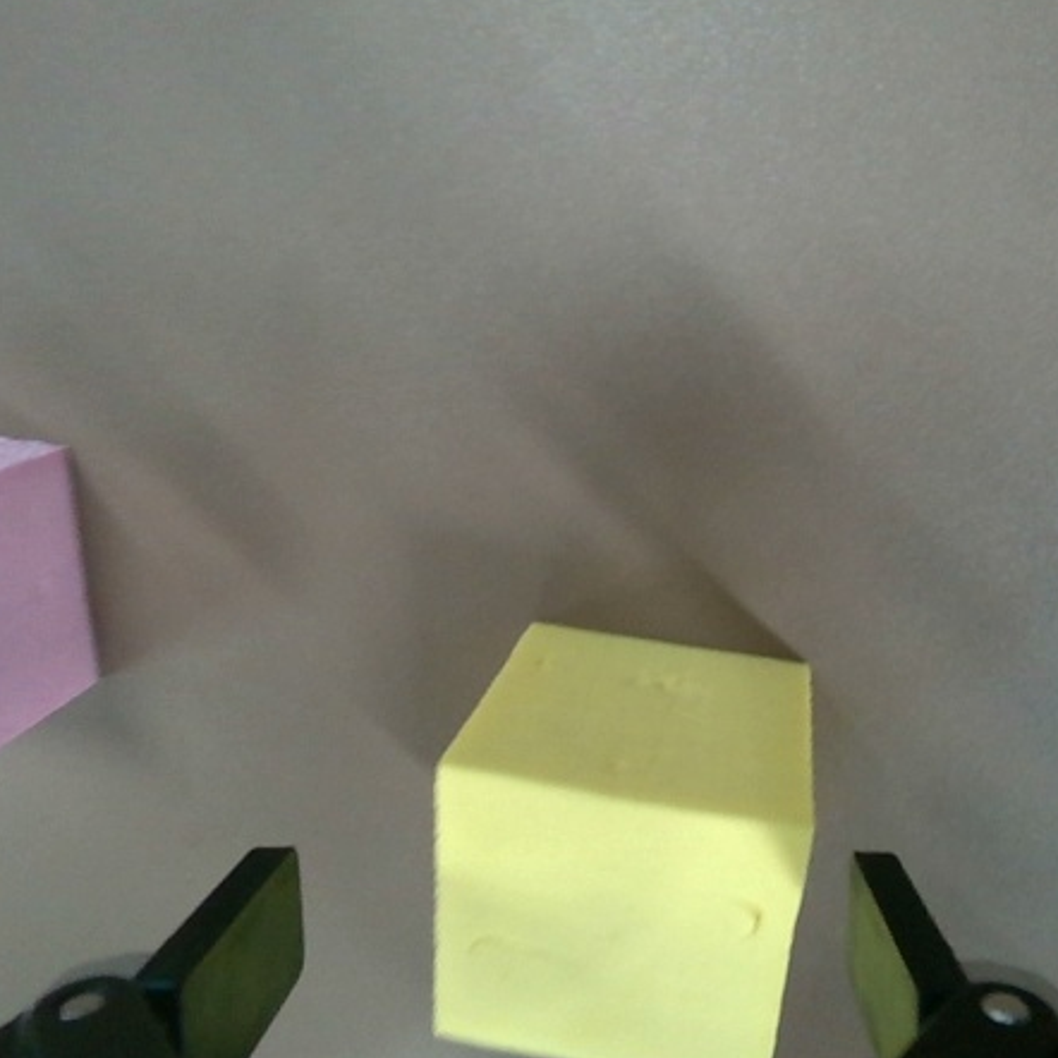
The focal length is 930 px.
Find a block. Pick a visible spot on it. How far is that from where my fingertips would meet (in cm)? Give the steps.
Where the fingertips would meet: at (573, 904), depth: about 16.4 cm
Block: at (621, 848), depth: about 15.3 cm
Ahead = object depth - fingertip depth = 15.3 - 16.4 = -1.1 cm
Right of the fingertips: about 0.9 cm
Down from the fingertips: about -1.4 cm
Straight-line distance = sqrt(ahead^2 + right^2 + down^2) = sqrt((-1.1)^2 + 0.9^2 + (-1.4)^2) = 2.0 cm
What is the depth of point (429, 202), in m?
0.180
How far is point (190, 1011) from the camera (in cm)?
11.4
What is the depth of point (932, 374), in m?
0.176
